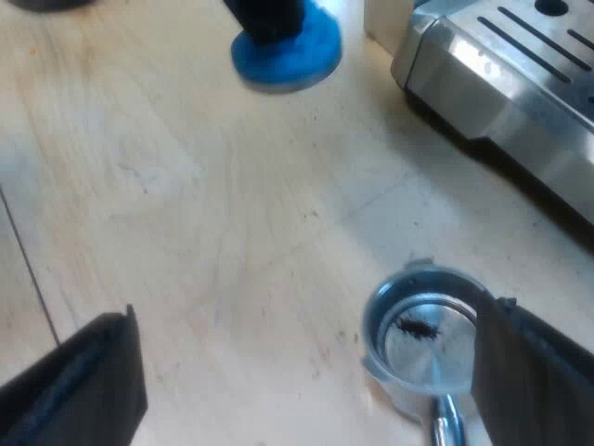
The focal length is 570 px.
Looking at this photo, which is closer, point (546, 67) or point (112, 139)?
point (546, 67)

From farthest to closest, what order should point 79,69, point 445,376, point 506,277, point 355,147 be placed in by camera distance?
point 79,69 → point 355,147 → point 506,277 → point 445,376

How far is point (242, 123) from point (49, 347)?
0.173m

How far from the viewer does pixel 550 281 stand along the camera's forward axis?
28.4 centimetres

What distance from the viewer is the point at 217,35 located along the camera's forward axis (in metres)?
0.415

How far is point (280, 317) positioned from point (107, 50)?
253mm

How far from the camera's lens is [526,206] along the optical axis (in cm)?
31.2

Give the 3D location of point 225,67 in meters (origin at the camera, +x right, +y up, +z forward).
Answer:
(-0.055, 0.115, 0.395)

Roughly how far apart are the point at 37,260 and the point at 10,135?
10.7 centimetres

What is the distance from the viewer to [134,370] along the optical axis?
0.338 ft

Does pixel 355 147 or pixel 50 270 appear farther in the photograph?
pixel 355 147

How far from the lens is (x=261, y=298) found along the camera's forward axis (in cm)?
28.8

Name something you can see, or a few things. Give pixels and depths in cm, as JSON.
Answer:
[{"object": "metal holder", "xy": [421, 334], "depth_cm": 26.2}]

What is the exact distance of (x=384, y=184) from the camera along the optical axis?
327 mm

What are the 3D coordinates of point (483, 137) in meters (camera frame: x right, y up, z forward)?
(0.099, 0.053, 0.317)

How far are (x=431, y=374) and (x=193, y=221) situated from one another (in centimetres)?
15.2

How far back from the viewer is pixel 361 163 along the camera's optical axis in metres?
0.337

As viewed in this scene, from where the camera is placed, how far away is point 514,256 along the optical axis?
11.56 inches
